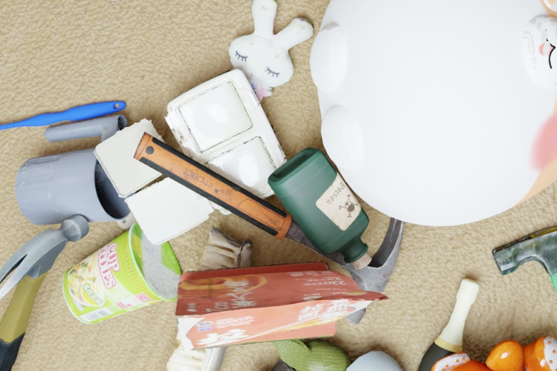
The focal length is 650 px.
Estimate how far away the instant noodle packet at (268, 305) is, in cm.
57.9
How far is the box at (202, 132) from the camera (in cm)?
70.5
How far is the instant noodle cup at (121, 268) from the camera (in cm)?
73.8
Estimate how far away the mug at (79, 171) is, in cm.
73.0
